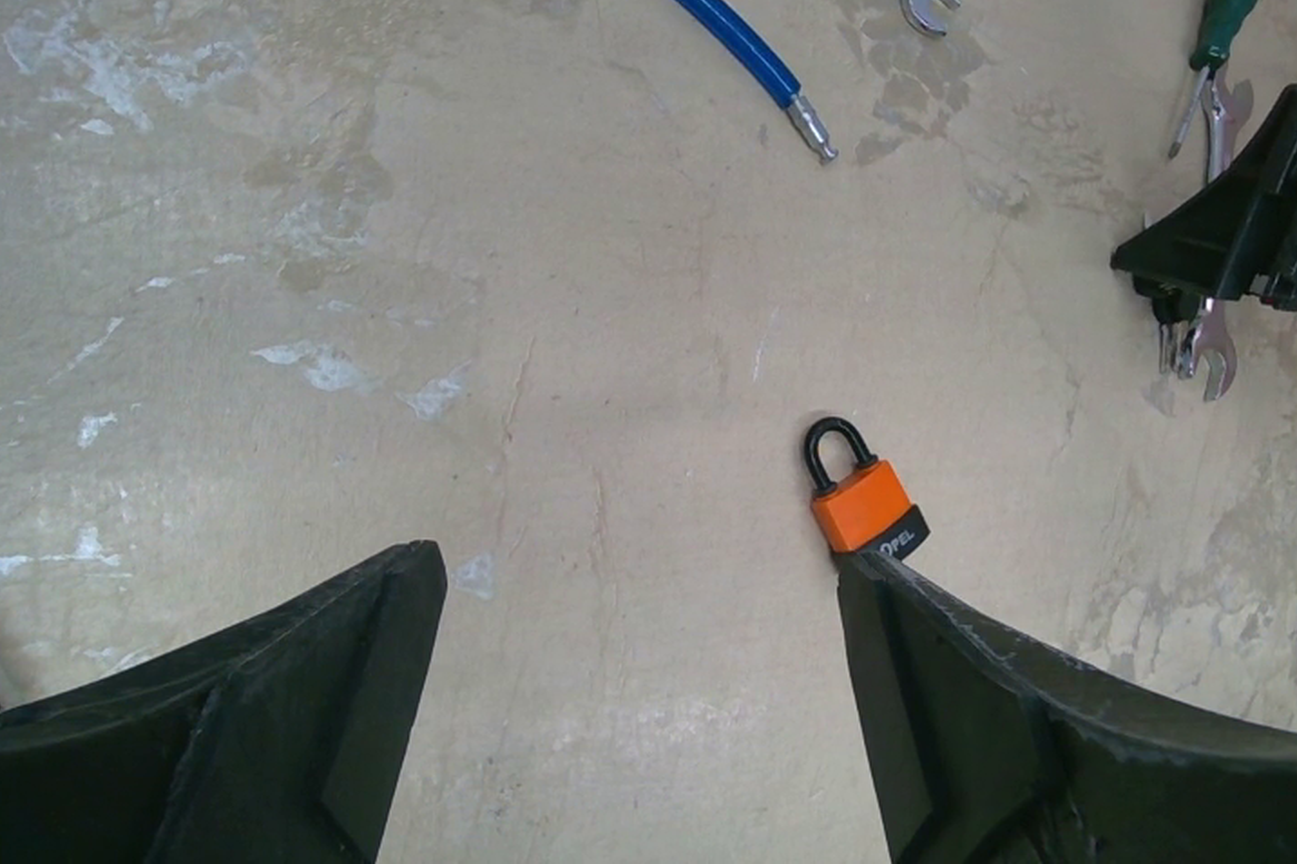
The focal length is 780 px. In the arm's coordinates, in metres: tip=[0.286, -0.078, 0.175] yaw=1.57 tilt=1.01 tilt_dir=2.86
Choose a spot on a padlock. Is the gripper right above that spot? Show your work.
Padlock: at (868, 515)
Going straight down, the gripper lands at: (483, 540)
Error right in the picture ≈ 0.166 m
Error up in the picture ≈ 0.011 m
Picture right, in the arm's axes = (cos(yaw), sin(yaw)) = (cos(1.57), sin(1.57)) = (0.001, 1.000)
Picture up, in the arm's axes = (-sin(yaw), cos(yaw)) = (-1.000, 0.001)
Move = error right × picture right + error up × picture up = 0.166 × (0.001, 1.000) + 0.011 × (-1.000, 0.001) = (-0.011, 0.166) m
Goal = tip + move = (0.286, -0.078) + (-0.011, 0.166) = (0.275, 0.088) m
Length of the move = √((-0.011)² + 0.166²) = 0.166 m
Lined up (within 0.02 m)? 0.166 ≥ 0.02, so no
